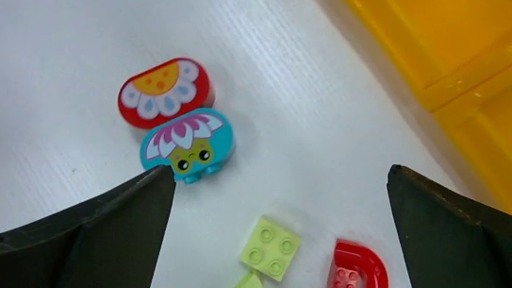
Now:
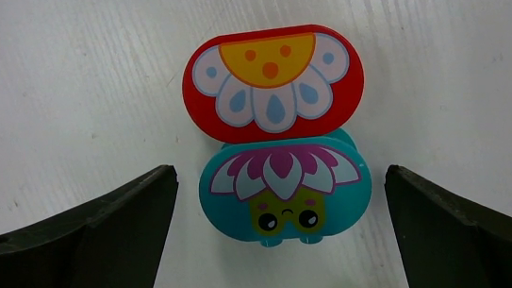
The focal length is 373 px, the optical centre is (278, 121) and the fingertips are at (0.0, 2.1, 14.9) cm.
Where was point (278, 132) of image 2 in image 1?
[174, 114]
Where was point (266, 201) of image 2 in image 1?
[178, 153]
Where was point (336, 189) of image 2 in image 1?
[213, 133]
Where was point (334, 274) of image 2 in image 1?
[242, 197]
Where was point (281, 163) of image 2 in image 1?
[180, 129]
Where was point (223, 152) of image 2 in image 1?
[148, 134]
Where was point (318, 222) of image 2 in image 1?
[209, 155]
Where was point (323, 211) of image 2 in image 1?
[210, 148]
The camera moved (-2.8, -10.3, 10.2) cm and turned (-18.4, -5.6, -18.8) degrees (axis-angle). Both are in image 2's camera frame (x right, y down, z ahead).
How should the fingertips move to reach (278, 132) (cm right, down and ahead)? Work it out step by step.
In image 1: (174, 114)
Lens distortion: small
With the camera's turn undone = (174, 114) rotated by (18.4, 5.6, 18.8) degrees = (234, -37)
Shift in y = -37 - 132 = -169 px
Pixels from centre = -37 - 121 = -158 px
Depth = (focal length × move down - pixels from centre × move ahead) / shift = (373 × (-10.3) - (-158) × 10.2) / (-169) = (-3841.9 - (-1611.6)) / (-169) = -2230.3 / (-169) = 13.2 cm
Right of the camera = (x - centre x) × depth / focal length = (278 - 278) × 13.2 / 373 = 0.0 cm
Down from the camera = (y - centre y) × depth / focal length = (132 - 121) × 13.2 / 373 = 0.4 cm
Offset = (right, down, depth) - fingertips = (0.0, 0.4, 13.2) - (0.0, 2.1, 14.9) = (0.0, -1.7, -1.7) cm
Is that point where the fingertips would close? no
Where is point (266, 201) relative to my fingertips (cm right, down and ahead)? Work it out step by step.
In image 1: (178, 153)
Lens distortion: small
With the camera's turn undone = (178, 153) rotated by (18.4, 5.6, 18.8) degrees = (228, 5)
Shift in y = 5 - 201 = -196 px
Pixels from centre = 5 - 121 = -116 px
Depth = (focal length × move down - pixels from centre × move ahead) / shift = (373 × (-10.3) - (-116) × 10.2) / (-196) = (-3841.9 - (-1183.2)) / (-196) = -2658.7 / (-196) = 13.6 cm
Right of the camera = (x - centre x) × depth / focal length = (266 - 278) × 13.6 / 373 = -0.4 cm
Down from the camera = (y - centre y) × depth / focal length = (201 - 121) × 13.6 / 373 = 2.9 cm
Offset = (right, down, depth) - fingertips = (-0.4, 2.9, 13.6) - (0.0, 2.1, 14.9) = (-0.4, 0.8, -1.3) cm
Is that point where the fingertips would close? yes
